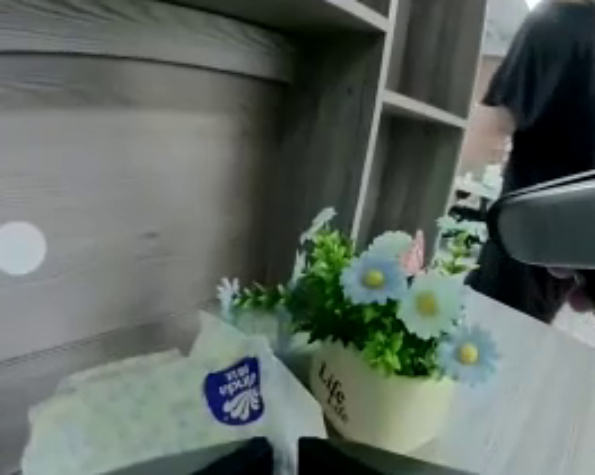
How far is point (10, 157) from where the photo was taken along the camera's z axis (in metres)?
0.228

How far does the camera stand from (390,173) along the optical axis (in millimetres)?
601

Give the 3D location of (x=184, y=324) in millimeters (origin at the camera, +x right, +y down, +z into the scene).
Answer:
(-134, 102, 383)

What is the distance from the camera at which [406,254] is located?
19.7 centimetres

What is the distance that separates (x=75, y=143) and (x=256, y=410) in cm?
27.8

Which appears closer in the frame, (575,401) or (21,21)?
(21,21)

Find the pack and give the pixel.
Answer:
(132, 403)

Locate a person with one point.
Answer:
(553, 125)

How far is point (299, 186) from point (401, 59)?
12.80 inches

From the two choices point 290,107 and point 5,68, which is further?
point 290,107

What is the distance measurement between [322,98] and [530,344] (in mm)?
447

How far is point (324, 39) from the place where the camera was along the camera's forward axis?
35.3 centimetres

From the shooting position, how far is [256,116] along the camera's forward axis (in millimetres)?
389

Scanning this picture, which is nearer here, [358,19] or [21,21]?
[21,21]

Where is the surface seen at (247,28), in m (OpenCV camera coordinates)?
(-0.049, -0.215, 0.324)

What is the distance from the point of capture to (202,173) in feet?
1.199

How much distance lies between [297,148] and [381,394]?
290 mm

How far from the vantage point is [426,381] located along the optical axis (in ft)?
0.687

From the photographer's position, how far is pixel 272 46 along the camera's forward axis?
355 mm
